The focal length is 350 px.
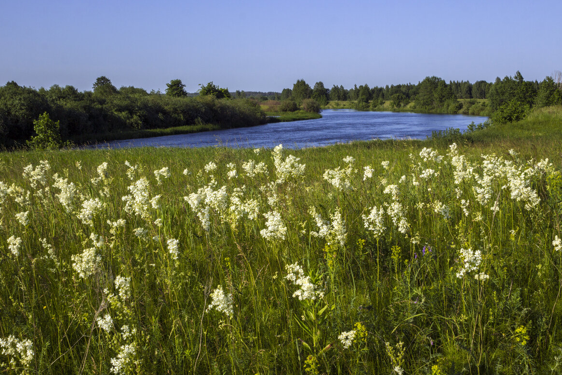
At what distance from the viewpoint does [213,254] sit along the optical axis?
122 inches

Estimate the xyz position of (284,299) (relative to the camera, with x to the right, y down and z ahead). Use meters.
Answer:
(0.02, 0.80, 2.51)

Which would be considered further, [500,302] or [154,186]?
[154,186]

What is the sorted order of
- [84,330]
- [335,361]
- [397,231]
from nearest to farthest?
[335,361]
[84,330]
[397,231]

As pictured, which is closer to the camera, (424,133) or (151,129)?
(424,133)

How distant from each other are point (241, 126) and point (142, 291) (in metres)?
55.9

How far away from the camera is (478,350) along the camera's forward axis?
2003 mm

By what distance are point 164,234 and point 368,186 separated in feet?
9.68

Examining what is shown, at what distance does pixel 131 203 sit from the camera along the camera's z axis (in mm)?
3631

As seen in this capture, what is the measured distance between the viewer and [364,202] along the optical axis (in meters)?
4.30

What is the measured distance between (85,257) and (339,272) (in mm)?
1772

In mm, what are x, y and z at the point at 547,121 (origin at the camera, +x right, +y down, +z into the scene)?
(17440, -4337, 23019)

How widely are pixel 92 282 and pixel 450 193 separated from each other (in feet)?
13.9

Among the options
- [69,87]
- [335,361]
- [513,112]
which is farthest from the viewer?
[69,87]

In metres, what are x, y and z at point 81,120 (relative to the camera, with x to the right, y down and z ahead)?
(-20.77, -6.99, 36.70)

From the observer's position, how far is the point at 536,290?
2.54 metres

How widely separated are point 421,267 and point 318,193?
2.37m

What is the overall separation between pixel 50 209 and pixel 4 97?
34.2m

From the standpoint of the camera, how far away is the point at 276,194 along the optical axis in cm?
395

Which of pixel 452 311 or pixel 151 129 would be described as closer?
pixel 452 311

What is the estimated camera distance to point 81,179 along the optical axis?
26.0ft

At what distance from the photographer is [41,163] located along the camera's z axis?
6.07 m

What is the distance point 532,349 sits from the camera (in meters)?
2.07
